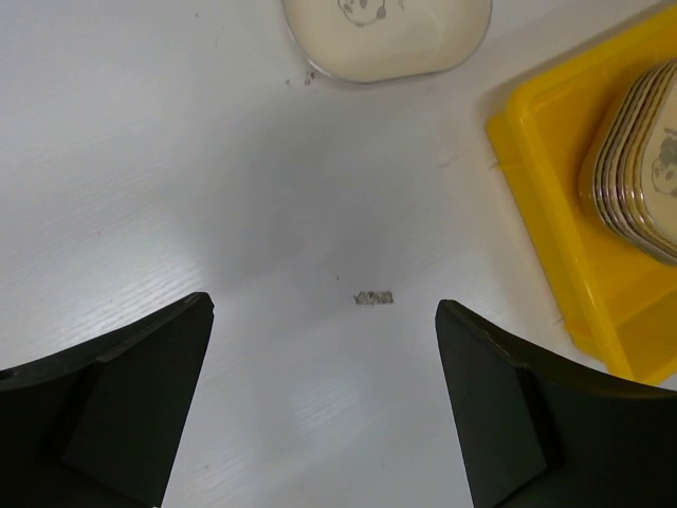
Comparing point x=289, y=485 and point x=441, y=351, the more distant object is point x=289, y=485.
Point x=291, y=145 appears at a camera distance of 29.3 cm.
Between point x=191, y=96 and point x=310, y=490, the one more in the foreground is point x=191, y=96.
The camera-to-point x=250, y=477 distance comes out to 31.1 cm.
